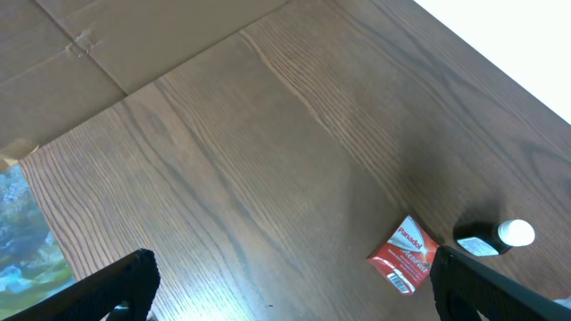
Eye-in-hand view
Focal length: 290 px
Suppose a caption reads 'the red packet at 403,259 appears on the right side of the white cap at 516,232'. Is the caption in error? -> yes
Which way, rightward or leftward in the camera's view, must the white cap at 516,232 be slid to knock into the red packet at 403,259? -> leftward
